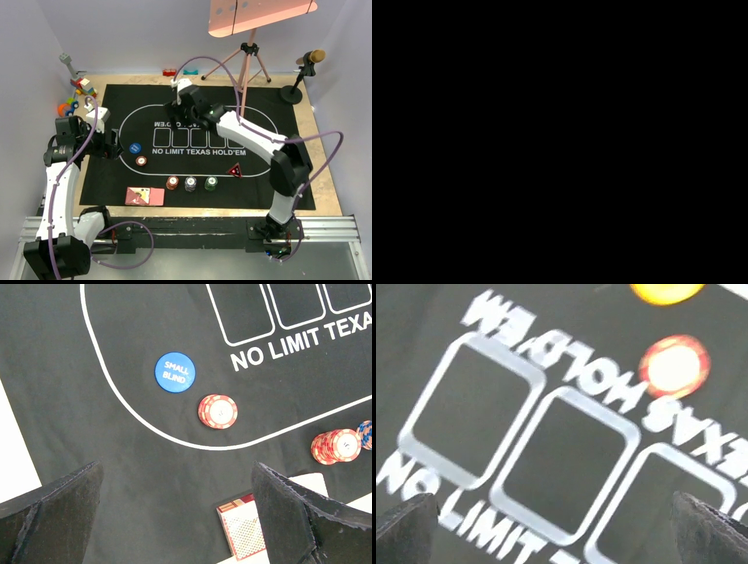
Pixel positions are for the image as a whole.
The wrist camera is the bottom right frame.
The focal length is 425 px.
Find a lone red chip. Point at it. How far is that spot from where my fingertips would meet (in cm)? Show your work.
Where the fingertips would meet: pixel (549, 525), depth: about 14.8 cm
Lone red chip: pixel (673, 364), depth: about 28.8 cm
Ahead = object depth - fingertip depth = 28.8 - 14.8 = 14.0 cm
Right of the fingertips: about 8.2 cm
Down from the fingertips: about -8.5 cm
Straight-line distance = sqrt(ahead^2 + right^2 + down^2) = sqrt(14.0^2 + 8.2^2 + (-8.5)^2) = 18.3 cm
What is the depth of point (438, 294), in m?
0.310
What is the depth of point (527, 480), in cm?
30.6
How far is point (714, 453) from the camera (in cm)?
29.9
